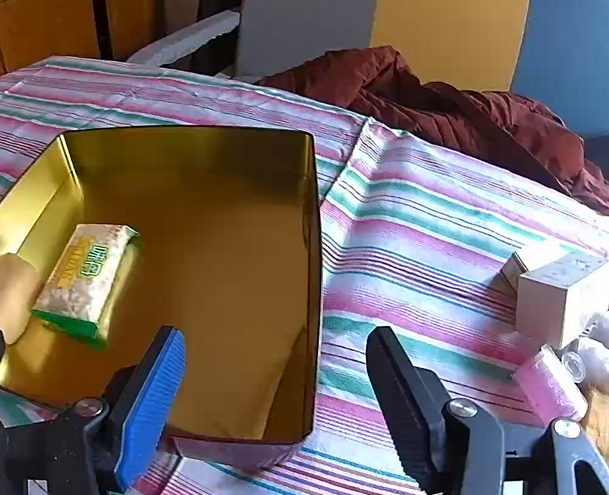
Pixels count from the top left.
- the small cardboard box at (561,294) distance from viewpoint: 234 mm
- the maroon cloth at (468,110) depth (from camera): 526 mm
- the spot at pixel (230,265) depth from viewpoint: 300 mm
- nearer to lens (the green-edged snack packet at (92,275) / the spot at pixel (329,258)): the green-edged snack packet at (92,275)
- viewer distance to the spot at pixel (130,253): 298 mm
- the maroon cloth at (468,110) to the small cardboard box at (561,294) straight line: 389 mm
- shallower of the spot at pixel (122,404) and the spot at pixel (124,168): the spot at pixel (122,404)
